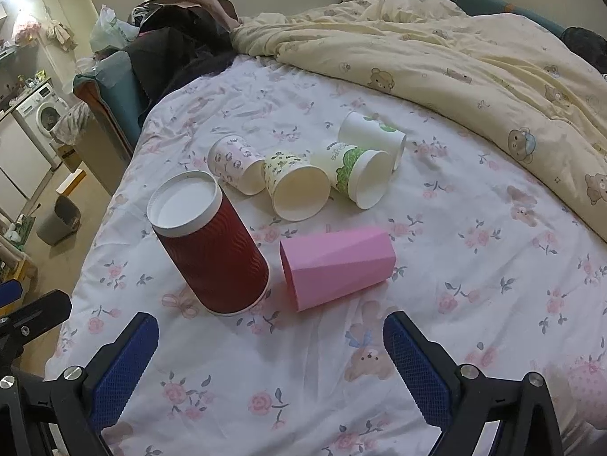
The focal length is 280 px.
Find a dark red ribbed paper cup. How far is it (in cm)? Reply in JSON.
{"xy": [210, 248], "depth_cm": 19.7}
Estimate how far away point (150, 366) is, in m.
0.236
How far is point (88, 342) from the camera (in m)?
0.247
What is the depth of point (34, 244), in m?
1.345
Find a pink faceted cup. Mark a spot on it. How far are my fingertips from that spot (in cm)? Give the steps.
Where the fingertips would meet: pixel (272, 312), depth ≈ 12.9 cm
Pink faceted cup: pixel (337, 265), depth ≈ 21.4 cm
Forward = object depth - fingertip depth = 21.4 - 12.9 = 8.5 cm
Right of the fingertips ≈ 5.3 cm
Down from the fingertips ≈ -1.3 cm
Distance = sqrt(forward^2 + right^2 + down^2) = sqrt(8.5^2 + 5.3^2 + (-1.3)^2) = 10.1 cm
